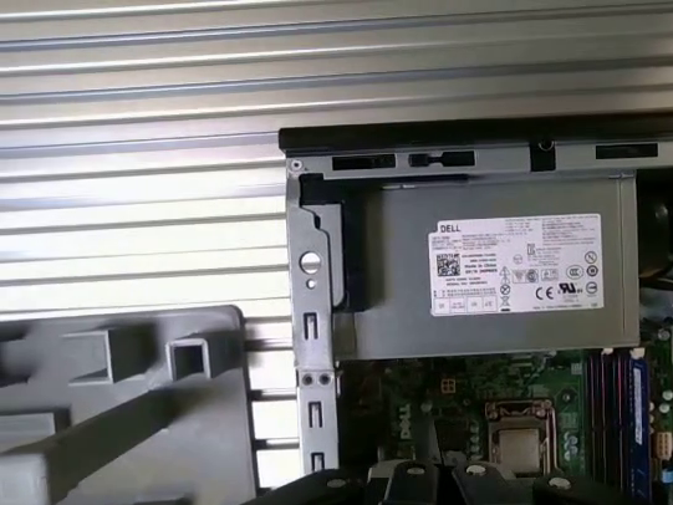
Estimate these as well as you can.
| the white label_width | 4 cm |
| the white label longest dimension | 8 cm |
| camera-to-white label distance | 22 cm |
